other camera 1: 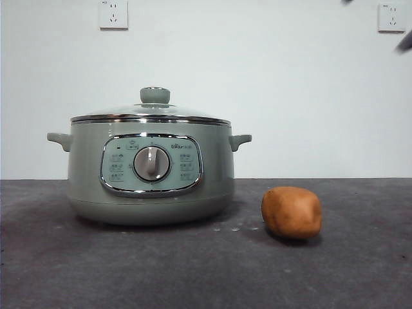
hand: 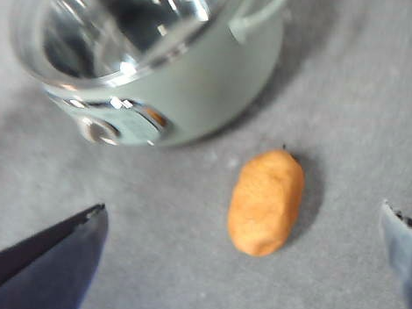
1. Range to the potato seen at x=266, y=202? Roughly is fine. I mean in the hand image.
32 cm.
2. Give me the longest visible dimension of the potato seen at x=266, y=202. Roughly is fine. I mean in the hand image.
9 cm.
